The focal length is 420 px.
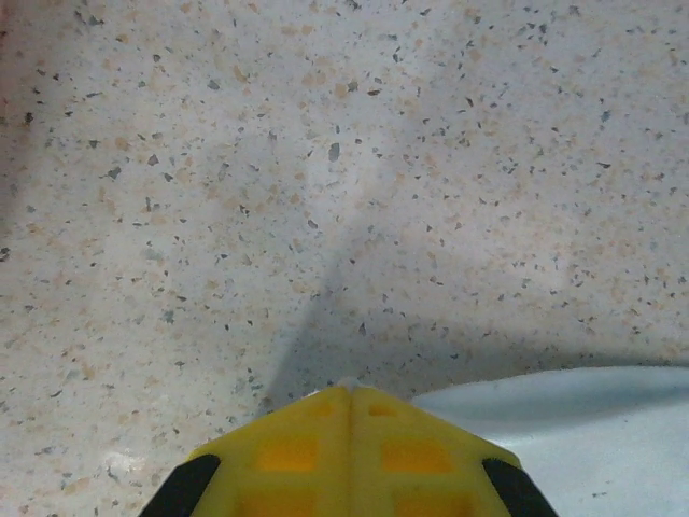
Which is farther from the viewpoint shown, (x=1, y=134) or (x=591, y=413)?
(x=591, y=413)

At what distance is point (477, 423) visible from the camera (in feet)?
0.494

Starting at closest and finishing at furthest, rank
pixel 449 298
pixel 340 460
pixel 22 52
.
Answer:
pixel 340 460, pixel 22 52, pixel 449 298

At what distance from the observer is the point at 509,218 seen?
14.1cm

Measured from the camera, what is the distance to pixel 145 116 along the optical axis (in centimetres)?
11.4

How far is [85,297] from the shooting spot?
4.68 inches

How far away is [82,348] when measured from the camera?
12.1 cm

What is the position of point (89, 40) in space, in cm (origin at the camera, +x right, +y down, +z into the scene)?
(-6.6, -5.7, 10.8)

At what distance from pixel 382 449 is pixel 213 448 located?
0.027m

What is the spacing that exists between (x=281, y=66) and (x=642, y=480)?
210mm

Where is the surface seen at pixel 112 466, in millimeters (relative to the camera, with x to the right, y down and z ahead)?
(-72, 65, 129)

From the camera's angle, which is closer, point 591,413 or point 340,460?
point 340,460

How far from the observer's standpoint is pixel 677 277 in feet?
0.527

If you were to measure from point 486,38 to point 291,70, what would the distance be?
0.203 feet

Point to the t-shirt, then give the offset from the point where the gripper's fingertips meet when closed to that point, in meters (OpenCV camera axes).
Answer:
(581,431), offset (0.090, 0.032, 0.066)

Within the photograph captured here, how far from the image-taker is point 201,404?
13.1 centimetres

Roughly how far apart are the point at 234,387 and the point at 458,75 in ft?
0.394

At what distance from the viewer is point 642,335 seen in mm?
162
